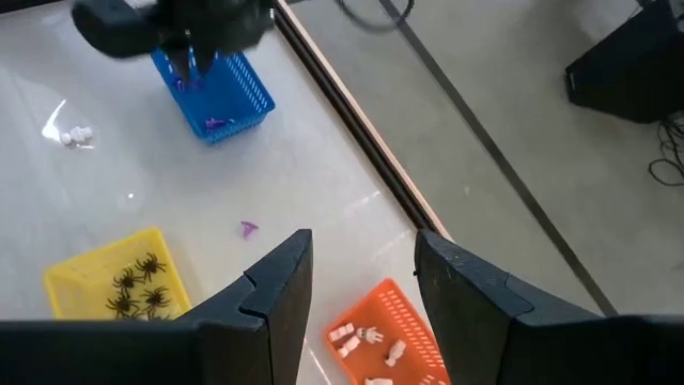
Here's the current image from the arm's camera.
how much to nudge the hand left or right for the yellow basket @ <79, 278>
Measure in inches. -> 11.8 in to the left
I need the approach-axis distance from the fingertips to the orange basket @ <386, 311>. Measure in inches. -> Around 11.4 in
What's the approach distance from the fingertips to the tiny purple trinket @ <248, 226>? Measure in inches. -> Around 12.9 in
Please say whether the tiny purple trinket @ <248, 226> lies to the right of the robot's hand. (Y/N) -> N
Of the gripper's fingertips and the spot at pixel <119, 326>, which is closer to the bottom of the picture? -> The spot at pixel <119, 326>
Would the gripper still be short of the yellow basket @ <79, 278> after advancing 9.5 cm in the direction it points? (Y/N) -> Y
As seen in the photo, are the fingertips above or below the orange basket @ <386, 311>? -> Above
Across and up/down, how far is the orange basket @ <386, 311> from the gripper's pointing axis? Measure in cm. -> 5.2 cm to the right, then 26.6 cm down
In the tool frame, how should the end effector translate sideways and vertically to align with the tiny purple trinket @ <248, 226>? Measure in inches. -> 5.3 in to the left, then 6.1 in down
